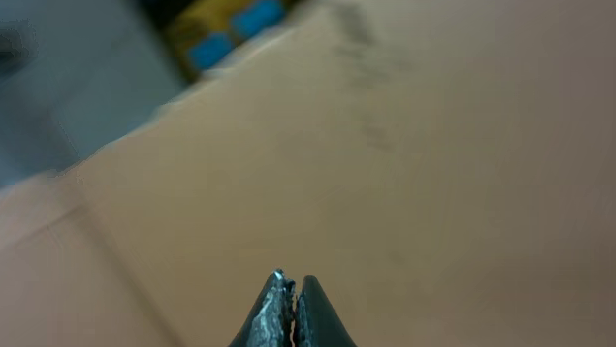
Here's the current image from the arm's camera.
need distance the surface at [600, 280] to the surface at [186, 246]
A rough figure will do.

80 centimetres

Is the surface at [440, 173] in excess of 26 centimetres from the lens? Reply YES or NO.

YES

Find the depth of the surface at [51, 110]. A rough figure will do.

250 centimetres

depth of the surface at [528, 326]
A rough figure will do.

59 centimetres

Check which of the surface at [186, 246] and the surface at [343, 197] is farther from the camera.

the surface at [186, 246]

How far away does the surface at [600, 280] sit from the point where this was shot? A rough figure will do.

51 centimetres

